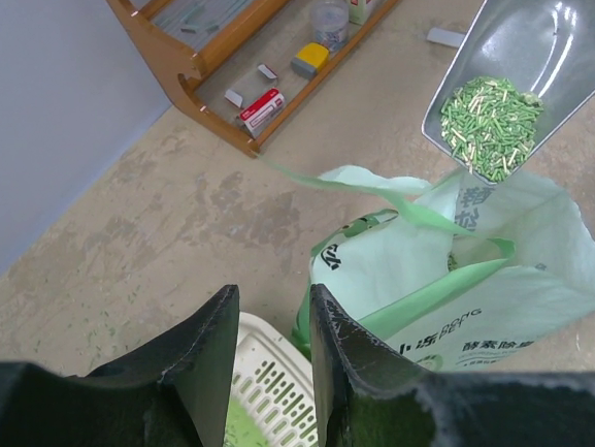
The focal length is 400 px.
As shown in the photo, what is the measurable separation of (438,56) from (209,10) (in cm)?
34.0

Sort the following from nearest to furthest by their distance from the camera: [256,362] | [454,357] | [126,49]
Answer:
[454,357], [256,362], [126,49]

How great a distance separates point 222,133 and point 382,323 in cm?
46.2

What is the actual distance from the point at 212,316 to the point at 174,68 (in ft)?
1.55

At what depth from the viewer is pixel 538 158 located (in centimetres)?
51.5

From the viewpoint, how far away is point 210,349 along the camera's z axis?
9.3 centimetres

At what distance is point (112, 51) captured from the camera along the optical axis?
544 mm

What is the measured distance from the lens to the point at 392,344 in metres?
0.24

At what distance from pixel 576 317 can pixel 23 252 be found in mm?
682

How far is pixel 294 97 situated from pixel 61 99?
318 mm

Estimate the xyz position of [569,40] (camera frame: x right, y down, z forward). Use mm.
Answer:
(159, -107, 233)

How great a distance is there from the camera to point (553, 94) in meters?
0.23

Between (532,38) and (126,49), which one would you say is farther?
(126,49)

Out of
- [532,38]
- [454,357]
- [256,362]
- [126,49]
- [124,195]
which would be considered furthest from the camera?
[124,195]

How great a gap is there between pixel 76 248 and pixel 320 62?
0.46 m

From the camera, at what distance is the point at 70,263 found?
22.53 inches

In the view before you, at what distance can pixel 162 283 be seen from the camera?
1.760 ft

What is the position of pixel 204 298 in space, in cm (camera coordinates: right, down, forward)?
(-12.0, 9.7, 51.8)

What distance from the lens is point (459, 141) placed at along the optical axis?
21.6 centimetres

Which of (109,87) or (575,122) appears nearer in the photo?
(575,122)

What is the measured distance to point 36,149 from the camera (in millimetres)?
537

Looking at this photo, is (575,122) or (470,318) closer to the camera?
(470,318)

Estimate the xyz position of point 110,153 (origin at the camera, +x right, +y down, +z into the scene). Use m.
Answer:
(-0.293, -0.110, 0.626)
